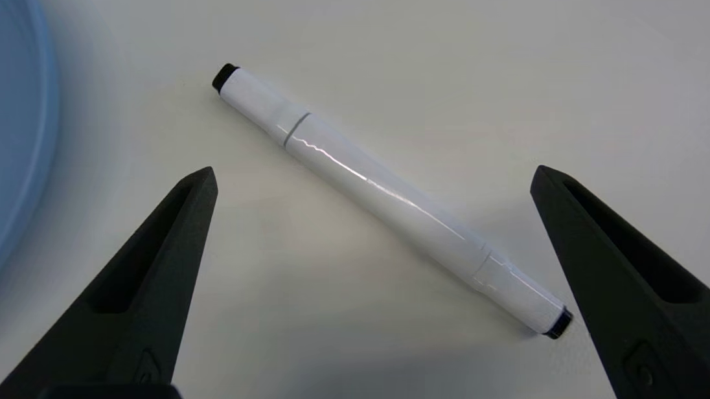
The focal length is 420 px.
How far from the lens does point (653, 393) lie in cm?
7.4

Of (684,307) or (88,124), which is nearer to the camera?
(684,307)

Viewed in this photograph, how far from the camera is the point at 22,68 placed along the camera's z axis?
16.1 cm

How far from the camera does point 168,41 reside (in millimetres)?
168

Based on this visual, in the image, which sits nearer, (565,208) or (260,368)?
(565,208)

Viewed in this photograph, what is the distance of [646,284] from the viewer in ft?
0.251

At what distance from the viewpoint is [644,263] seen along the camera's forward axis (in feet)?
0.273

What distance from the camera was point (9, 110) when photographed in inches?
6.29

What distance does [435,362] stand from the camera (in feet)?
0.486

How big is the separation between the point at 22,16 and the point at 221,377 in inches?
6.29

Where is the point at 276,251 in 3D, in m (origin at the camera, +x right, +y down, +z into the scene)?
(-0.029, 0.019, 0.155)

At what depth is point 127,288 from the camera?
7.9cm

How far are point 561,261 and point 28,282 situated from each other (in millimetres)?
184

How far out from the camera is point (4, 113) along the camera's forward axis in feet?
0.524

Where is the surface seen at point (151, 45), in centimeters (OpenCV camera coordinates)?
(-8.3, -6.3, 16.8)

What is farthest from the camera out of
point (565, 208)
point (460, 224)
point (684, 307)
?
point (460, 224)

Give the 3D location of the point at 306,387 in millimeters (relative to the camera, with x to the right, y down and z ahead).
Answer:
(-17, 67, 148)

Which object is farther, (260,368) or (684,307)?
(260,368)

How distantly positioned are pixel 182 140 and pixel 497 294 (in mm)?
130

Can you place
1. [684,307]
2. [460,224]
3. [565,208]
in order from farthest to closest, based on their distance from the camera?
[460,224]
[565,208]
[684,307]

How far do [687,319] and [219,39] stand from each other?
0.170 meters

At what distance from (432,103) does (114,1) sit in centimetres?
13.8

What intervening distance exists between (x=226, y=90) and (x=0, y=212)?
0.098 meters
